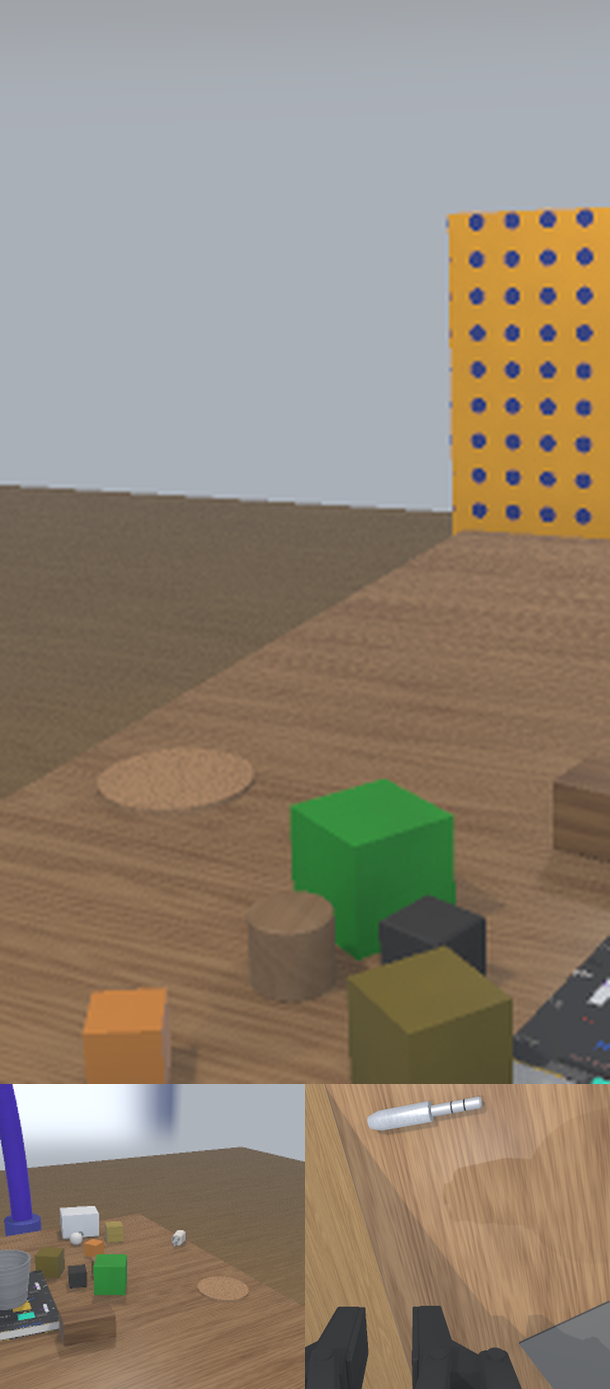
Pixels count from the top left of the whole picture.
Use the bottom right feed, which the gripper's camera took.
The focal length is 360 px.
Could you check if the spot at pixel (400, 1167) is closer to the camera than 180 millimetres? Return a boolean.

False

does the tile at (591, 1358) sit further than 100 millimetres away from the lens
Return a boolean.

True

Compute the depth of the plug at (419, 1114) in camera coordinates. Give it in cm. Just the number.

21.4

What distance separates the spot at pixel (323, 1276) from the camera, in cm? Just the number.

124.1

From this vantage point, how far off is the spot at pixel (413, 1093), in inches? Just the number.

8.7

